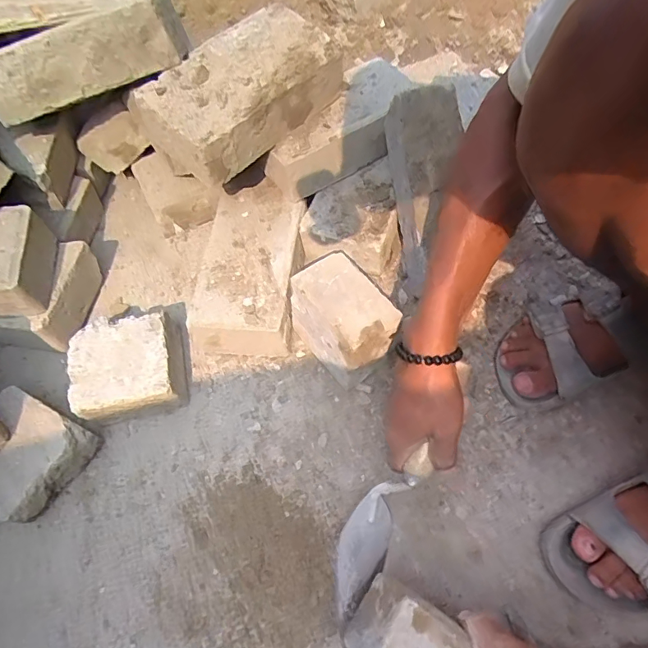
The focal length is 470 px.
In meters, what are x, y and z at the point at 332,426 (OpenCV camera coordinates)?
(0.010, 0.114, 0.517)

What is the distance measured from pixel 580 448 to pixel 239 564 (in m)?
0.371

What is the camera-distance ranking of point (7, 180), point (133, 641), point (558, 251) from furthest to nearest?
point (558, 251), point (7, 180), point (133, 641)

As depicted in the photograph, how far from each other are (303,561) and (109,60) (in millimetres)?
534

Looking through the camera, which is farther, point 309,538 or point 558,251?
point 558,251

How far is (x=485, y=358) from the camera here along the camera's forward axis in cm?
53.0

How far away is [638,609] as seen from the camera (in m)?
0.404

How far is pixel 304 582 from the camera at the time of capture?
1.473ft

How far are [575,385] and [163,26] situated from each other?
556mm

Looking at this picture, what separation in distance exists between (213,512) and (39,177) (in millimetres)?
418

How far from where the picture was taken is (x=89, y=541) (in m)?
0.484

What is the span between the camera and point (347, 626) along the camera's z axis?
39.6 cm

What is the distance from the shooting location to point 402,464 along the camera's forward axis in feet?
1.409

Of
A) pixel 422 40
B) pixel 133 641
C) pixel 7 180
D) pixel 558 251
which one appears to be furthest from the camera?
pixel 422 40

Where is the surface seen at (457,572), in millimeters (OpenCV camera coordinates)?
(130, 243, 447)

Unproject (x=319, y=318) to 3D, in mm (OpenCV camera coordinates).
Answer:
(-3, -5, 470)

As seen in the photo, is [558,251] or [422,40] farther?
[422,40]

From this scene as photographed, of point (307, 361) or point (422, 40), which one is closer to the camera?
point (307, 361)

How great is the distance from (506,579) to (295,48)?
0.585 metres

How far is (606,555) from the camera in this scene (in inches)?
16.25

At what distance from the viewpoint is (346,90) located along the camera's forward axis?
58.3 cm

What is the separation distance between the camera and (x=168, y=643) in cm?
44.1

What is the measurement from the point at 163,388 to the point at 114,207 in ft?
1.051
